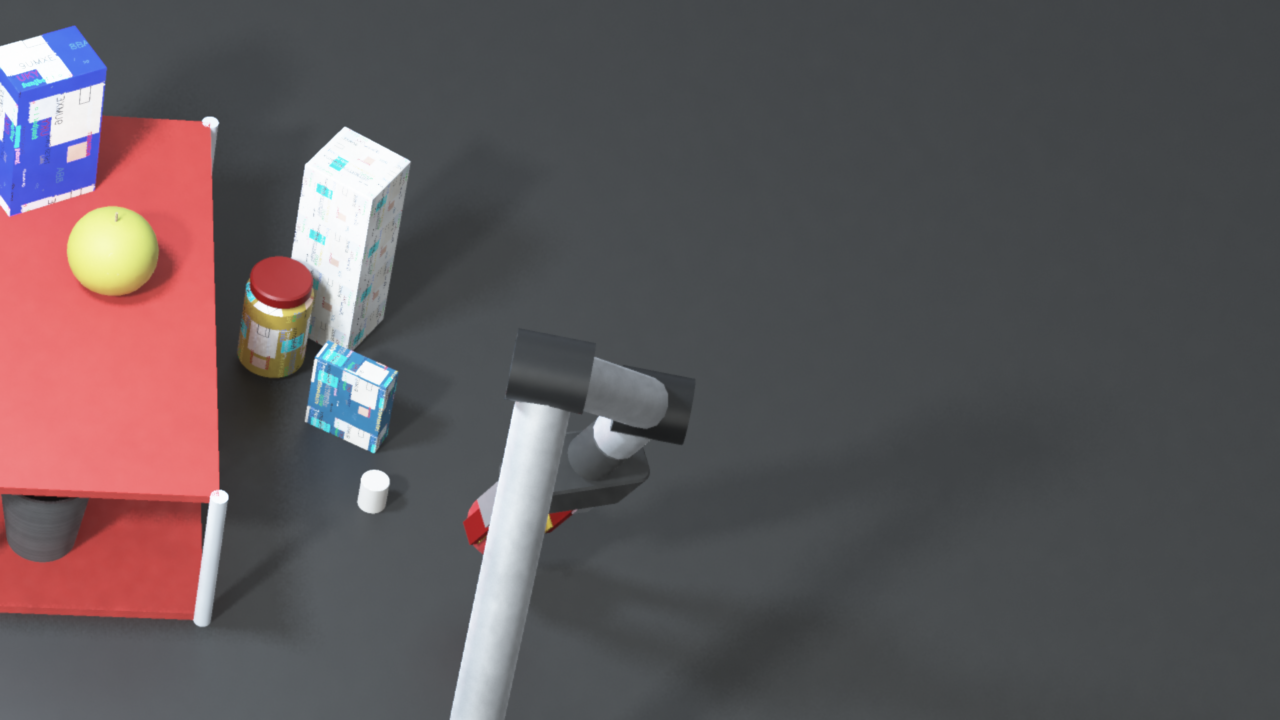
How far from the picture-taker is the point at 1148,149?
4.24 meters

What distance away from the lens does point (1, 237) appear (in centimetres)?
360.5

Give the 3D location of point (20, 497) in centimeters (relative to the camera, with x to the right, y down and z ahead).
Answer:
(-55.5, 12.3, 347.5)

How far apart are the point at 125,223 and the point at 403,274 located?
43.6cm

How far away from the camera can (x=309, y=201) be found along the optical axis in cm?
370.2

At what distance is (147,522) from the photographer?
3607mm

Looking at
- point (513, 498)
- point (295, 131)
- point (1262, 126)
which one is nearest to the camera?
point (513, 498)

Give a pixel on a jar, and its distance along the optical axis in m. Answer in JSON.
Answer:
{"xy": [276, 317], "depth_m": 3.707}

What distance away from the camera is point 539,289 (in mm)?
3923

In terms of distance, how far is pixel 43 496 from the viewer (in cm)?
357.9

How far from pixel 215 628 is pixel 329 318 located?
1.261ft

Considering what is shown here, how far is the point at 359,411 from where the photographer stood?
3.70 meters

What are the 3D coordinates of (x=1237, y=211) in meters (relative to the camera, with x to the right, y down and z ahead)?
(0.645, -0.160, 4.190)

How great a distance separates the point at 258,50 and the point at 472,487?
0.64 metres

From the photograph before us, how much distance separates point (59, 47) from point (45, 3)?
0.55m

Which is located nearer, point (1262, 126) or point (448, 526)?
point (448, 526)

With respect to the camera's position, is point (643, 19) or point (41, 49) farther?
point (643, 19)

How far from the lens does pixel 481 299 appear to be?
12.791 ft

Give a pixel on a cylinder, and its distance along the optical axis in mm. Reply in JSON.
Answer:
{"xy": [373, 491], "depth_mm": 3652}
